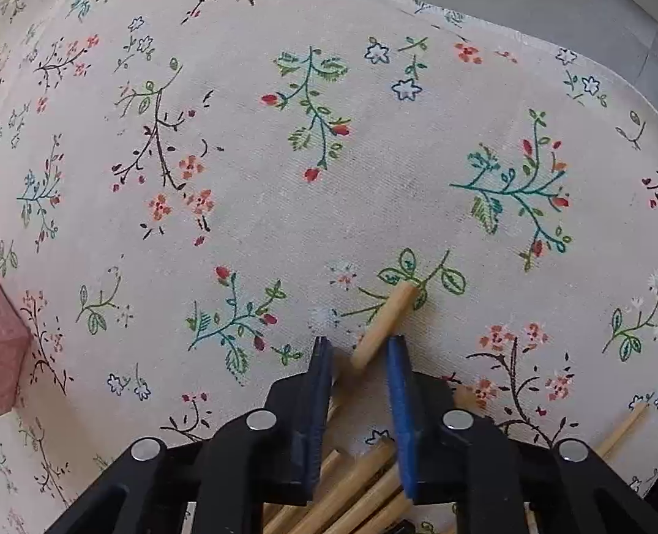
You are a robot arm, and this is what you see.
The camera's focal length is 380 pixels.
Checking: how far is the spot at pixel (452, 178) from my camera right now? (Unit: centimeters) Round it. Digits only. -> 12
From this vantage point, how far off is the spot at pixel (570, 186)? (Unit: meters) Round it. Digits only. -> 0.11
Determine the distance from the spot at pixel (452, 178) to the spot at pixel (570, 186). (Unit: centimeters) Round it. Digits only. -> 5
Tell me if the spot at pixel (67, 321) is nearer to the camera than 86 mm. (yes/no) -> No
